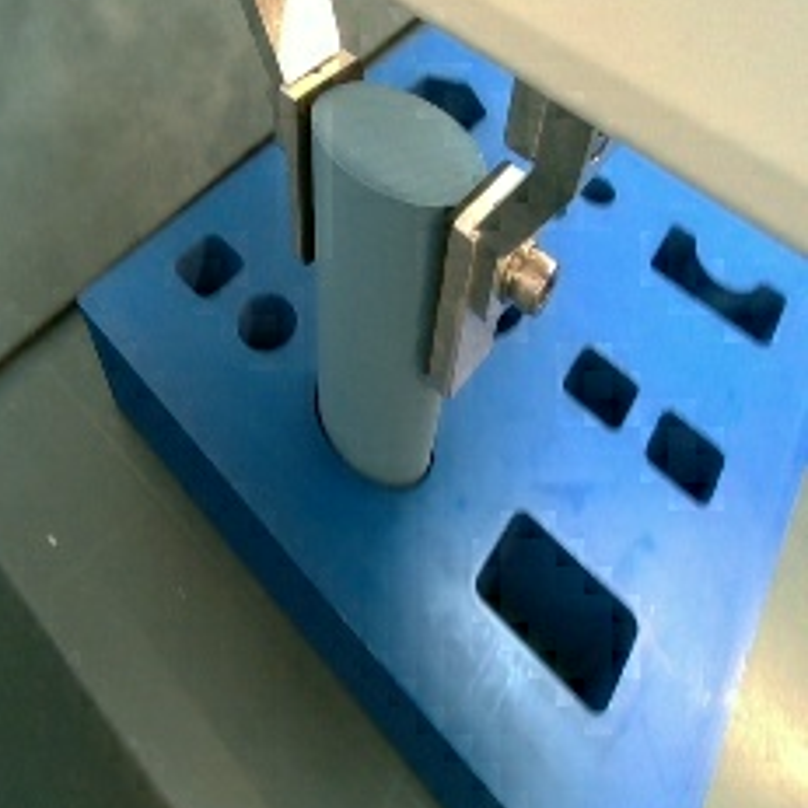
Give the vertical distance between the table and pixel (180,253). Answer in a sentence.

Its height is 4.8 centimetres.

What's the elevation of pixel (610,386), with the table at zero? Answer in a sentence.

Its height is 3.9 centimetres.

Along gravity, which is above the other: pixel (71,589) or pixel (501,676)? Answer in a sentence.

Pixel (501,676) is higher.

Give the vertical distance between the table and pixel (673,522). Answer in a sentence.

It's 4.8 centimetres up.

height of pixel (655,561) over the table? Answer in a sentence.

Its height is 4.8 centimetres.

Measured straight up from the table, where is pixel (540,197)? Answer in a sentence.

It's 14.1 centimetres up.

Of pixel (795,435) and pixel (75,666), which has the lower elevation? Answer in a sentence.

Pixel (75,666) is lower.

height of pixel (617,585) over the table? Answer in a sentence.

Its height is 4.9 centimetres.

